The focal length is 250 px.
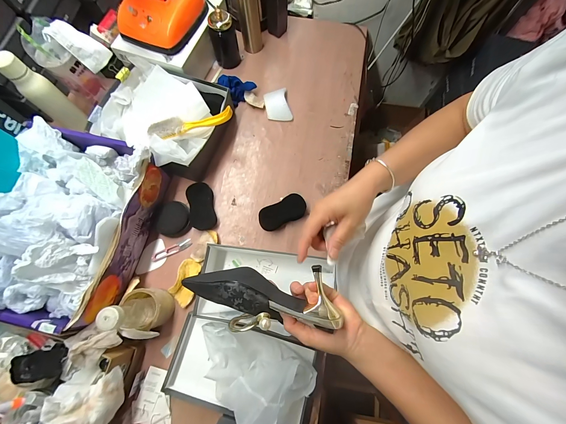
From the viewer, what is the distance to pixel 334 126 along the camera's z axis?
0.75 meters

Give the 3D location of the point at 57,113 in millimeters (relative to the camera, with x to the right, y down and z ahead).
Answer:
(-572, -251, 628)

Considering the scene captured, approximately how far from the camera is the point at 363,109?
0.91m

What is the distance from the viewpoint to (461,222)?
8.78 inches

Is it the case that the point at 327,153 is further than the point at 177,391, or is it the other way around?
the point at 327,153

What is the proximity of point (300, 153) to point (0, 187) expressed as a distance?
689mm

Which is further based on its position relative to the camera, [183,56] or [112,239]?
[183,56]

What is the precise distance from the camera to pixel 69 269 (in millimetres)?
486

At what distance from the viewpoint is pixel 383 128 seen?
1279 millimetres

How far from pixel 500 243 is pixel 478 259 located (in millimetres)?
22

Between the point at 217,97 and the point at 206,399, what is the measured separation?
0.75m

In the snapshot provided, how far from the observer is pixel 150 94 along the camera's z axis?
733 mm

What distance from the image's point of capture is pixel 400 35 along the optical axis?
0.87 meters

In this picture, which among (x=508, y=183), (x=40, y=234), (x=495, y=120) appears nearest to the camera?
(x=508, y=183)

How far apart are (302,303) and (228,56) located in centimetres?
77.8

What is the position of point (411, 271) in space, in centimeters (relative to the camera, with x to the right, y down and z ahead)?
(13.7, 6.4, 26.4)

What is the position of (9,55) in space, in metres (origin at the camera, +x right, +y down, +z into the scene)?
(-0.580, -0.332, 0.525)

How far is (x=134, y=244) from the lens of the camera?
0.59m

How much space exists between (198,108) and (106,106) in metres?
0.25

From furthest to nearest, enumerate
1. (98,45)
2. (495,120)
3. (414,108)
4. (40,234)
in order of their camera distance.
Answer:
1. (414,108)
2. (98,45)
3. (40,234)
4. (495,120)

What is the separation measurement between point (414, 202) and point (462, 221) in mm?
58

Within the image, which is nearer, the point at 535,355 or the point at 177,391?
the point at 535,355

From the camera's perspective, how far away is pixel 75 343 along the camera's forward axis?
469mm
